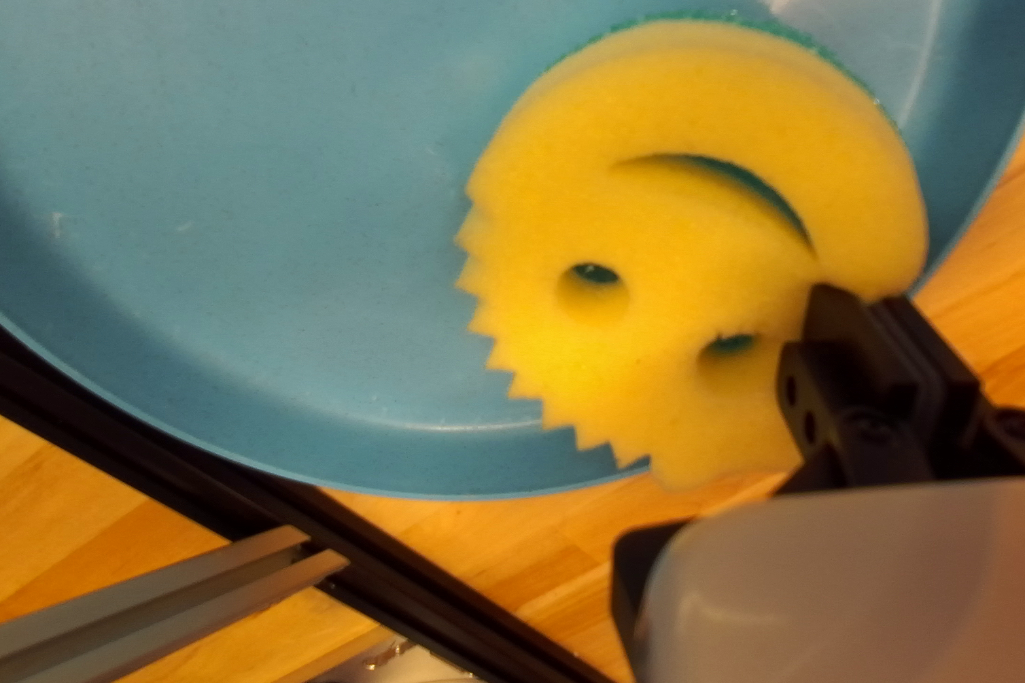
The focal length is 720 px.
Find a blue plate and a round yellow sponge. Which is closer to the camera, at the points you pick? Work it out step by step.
Blue plate: at (255, 259), depth ≈ 18.7 cm
Round yellow sponge: at (675, 245), depth ≈ 14.6 cm
Comparison: 14.6 < 18.7
Answer: round yellow sponge
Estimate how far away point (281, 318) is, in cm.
19.8
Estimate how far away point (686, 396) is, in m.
0.166
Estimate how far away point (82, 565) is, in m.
0.252
